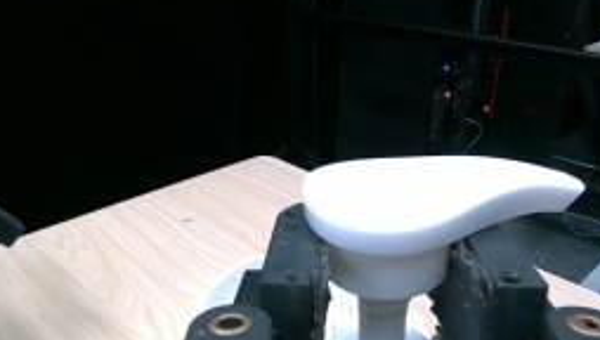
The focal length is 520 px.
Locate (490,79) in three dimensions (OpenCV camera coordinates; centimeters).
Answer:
(78.1, -37.1, 208.3)

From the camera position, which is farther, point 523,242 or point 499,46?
point 523,242

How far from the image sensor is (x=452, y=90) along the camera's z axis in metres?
2.019

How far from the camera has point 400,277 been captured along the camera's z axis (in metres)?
0.089

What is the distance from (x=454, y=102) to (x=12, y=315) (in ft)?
5.970

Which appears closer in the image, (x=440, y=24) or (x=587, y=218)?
(x=440, y=24)

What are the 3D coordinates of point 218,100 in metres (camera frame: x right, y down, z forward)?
(-0.256, -0.220, 1.691)

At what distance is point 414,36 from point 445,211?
4.320 ft

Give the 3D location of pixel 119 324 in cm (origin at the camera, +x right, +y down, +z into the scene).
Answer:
(-17.2, 14.8, 49.2)

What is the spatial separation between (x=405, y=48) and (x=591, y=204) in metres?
1.040

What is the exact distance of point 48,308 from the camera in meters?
0.522

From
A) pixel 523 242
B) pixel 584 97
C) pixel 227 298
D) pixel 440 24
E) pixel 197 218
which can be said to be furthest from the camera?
pixel 584 97

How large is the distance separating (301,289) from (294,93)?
1.675 m

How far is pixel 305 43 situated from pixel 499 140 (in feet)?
3.142

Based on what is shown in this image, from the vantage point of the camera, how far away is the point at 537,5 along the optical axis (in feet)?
5.894

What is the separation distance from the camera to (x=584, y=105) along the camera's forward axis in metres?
1.937

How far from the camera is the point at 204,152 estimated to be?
1.709 m

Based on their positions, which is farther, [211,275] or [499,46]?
[499,46]

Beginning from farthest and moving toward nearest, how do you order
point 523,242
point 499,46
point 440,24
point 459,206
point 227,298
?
1. point 523,242
2. point 440,24
3. point 499,46
4. point 227,298
5. point 459,206

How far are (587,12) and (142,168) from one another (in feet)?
4.438

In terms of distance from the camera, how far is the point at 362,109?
1.800m

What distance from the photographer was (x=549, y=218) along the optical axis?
6.240 feet

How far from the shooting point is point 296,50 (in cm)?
167.5
